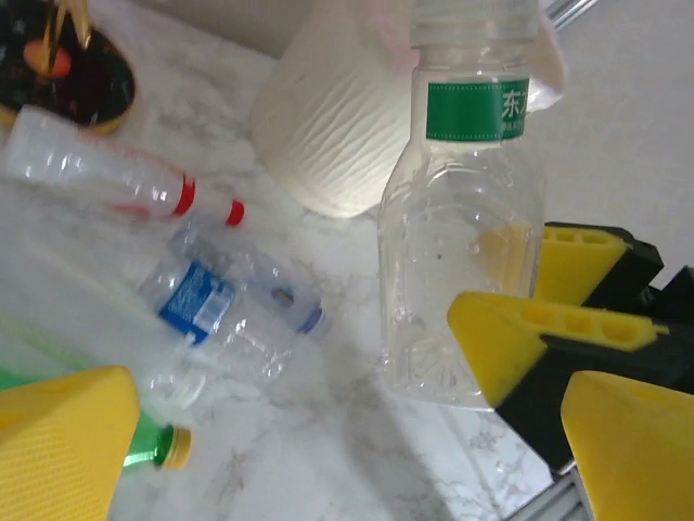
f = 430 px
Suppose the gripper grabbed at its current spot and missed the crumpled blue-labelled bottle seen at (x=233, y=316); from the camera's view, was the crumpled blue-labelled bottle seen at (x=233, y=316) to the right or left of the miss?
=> left
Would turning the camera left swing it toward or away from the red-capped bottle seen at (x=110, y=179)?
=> toward
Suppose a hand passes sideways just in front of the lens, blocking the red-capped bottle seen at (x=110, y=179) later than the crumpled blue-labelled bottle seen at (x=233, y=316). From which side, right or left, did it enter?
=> right
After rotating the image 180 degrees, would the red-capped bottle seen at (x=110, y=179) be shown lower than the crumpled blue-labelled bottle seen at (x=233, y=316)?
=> yes
